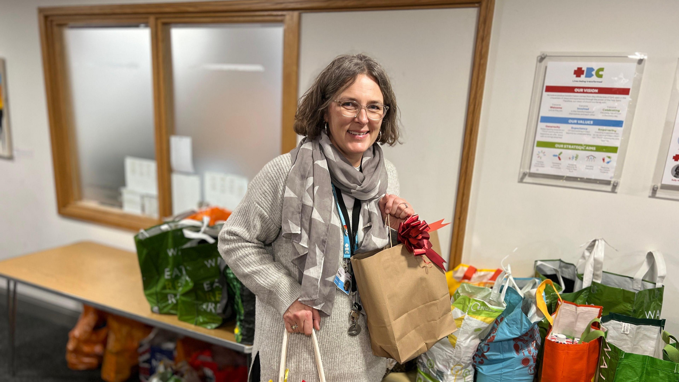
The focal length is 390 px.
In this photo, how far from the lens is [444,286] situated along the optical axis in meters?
1.30

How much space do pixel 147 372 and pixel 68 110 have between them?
189cm

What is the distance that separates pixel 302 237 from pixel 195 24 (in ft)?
5.63

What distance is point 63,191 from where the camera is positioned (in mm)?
2832

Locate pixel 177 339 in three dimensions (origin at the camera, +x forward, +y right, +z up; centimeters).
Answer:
(232, -98, -89)

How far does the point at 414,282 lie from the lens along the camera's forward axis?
1208 mm

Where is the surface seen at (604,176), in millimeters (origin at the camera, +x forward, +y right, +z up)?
(1630, 1121, 62)

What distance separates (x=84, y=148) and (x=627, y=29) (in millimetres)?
3291

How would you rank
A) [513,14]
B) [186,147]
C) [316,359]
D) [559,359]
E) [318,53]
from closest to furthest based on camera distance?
[316,359], [559,359], [513,14], [318,53], [186,147]

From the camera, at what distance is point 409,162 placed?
194cm

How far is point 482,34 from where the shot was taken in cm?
168

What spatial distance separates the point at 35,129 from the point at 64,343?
1.54 m

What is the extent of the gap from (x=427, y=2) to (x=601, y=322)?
150 cm

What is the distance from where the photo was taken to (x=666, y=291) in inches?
64.4

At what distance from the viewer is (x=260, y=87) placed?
2266 millimetres

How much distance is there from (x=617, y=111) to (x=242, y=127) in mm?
1898

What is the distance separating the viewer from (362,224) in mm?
1228

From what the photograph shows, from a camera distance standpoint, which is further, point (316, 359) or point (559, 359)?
point (559, 359)

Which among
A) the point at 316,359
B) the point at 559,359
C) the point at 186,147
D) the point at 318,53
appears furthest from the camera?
the point at 186,147

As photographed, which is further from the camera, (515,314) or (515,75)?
(515,75)

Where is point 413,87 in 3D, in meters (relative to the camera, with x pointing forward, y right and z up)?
(1.86, 0.35, 0.50)

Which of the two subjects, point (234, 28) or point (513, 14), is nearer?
point (513, 14)

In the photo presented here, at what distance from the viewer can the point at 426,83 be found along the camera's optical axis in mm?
1833
